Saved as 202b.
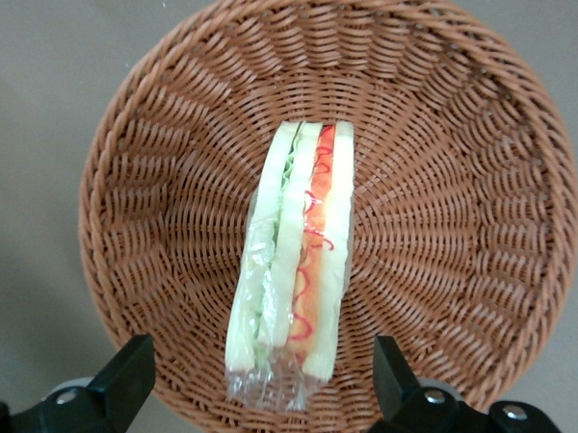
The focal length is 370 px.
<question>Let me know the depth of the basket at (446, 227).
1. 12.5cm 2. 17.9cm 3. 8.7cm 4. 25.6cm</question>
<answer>4</answer>
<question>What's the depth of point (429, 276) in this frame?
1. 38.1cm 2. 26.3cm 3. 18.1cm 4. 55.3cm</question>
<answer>2</answer>
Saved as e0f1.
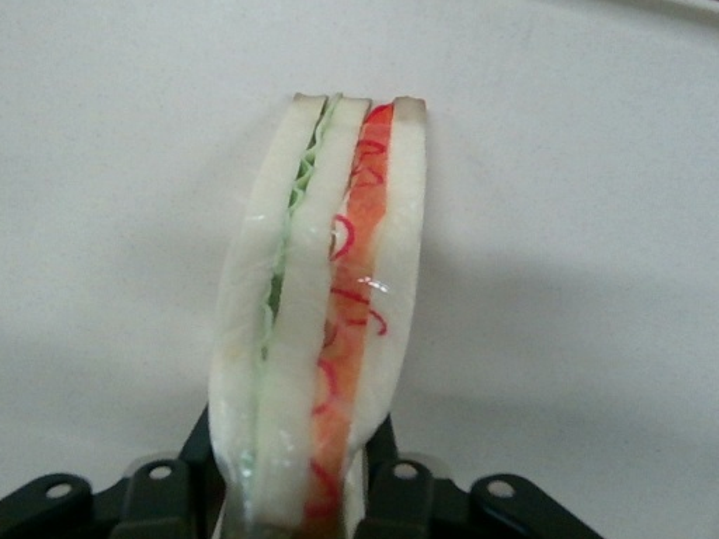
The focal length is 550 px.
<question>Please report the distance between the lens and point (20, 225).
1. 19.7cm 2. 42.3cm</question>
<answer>1</answer>
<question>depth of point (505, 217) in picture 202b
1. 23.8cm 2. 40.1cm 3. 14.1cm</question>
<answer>1</answer>
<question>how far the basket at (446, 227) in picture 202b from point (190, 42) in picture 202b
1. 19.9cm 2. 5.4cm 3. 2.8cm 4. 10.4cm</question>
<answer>1</answer>
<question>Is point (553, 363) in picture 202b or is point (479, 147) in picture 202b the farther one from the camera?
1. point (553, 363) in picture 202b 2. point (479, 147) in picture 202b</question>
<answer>1</answer>
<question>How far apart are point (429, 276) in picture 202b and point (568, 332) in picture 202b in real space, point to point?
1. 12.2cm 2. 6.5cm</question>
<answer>1</answer>
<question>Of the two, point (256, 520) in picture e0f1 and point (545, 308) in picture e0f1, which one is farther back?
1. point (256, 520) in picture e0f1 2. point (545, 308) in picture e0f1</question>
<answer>2</answer>
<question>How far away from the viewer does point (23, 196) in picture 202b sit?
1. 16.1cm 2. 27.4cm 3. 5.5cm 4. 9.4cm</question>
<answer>2</answer>
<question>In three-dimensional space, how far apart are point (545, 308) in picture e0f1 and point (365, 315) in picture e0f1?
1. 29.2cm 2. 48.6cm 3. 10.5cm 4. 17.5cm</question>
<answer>3</answer>
